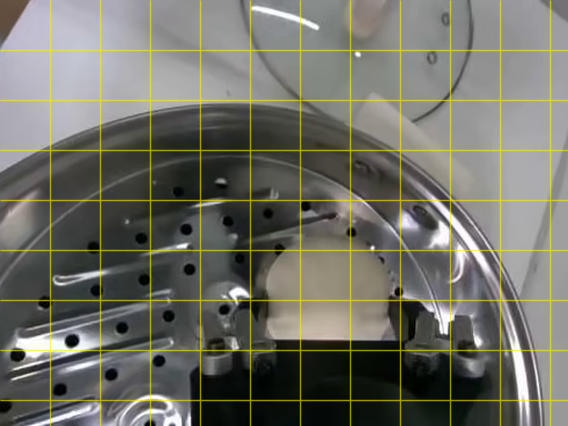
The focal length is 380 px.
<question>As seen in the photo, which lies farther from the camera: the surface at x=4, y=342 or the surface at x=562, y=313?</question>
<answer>surface at x=562, y=313</answer>
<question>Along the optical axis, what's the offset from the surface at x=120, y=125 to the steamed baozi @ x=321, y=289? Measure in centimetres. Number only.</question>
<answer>7.7</answer>
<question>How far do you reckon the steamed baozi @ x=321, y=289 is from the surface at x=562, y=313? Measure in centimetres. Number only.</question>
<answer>35.0</answer>
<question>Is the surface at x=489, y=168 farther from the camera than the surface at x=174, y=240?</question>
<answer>Yes.</answer>
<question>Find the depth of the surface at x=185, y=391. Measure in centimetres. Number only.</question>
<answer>21.9</answer>
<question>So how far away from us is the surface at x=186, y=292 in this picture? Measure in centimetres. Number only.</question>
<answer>22.1</answer>
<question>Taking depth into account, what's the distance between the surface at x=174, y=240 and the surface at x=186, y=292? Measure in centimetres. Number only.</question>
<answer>3.0</answer>
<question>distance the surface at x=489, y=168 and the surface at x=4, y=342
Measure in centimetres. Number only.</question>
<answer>47.8</answer>
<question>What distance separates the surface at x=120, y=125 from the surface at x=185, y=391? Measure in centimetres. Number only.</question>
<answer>15.0</answer>
